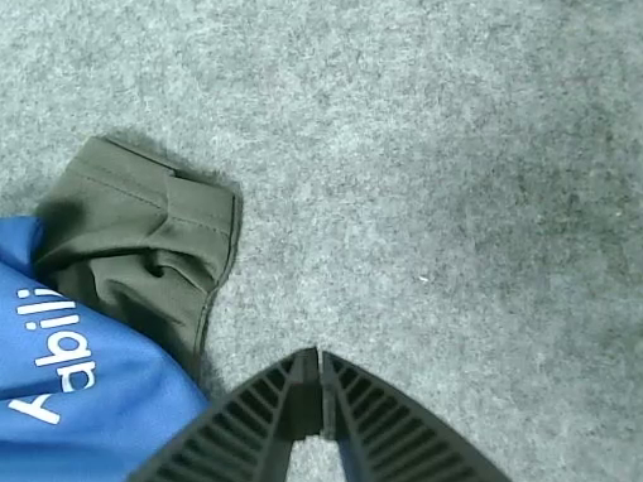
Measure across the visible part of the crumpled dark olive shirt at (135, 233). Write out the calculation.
Real span ≈ 8.3 cm
Endpoints: (57, 182), (219, 287)
Span in the image = √((219 - 57)² + (287 - 182)²) = 193 px
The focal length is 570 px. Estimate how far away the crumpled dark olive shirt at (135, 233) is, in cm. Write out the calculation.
Distance from the camera = focal length × real span / span in the image = 570 × 8.3 / 193 = 24.5 cm
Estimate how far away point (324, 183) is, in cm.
23.0
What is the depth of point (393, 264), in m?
0.223
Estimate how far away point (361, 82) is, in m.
0.230
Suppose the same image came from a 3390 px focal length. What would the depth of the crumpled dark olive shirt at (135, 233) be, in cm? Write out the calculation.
Distance from the camera = focal length × real span / span in the image = 3390 × 8.3 / 193 = 145.8 cm
